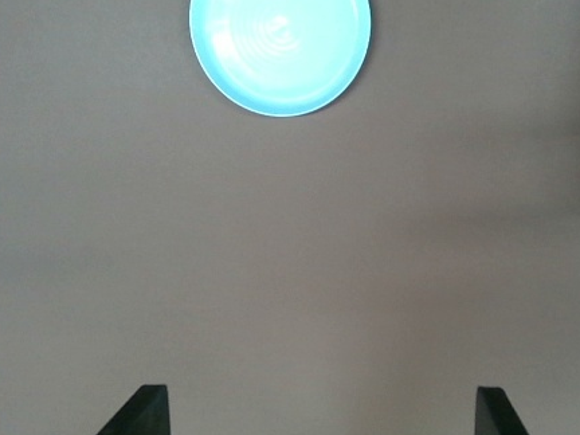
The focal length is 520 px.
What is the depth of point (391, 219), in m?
0.60
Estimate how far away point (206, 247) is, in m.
0.61
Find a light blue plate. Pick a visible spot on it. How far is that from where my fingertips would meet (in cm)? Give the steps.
Where the fingertips would meet: at (321, 416), depth ≈ 16.4 cm
Light blue plate: at (279, 11), depth ≈ 53.4 cm
Ahead = object depth − fingertip depth = 53.4 − 16.4 = 37.0 cm
Right of the fingertips ≈ -6.6 cm
Down from the fingertips ≈ -27.6 cm
Distance = √(ahead² + right² + down²) = √(37.0² + (-6.6)² + (-27.6)²) = 46.6 cm
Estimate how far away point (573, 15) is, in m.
0.53
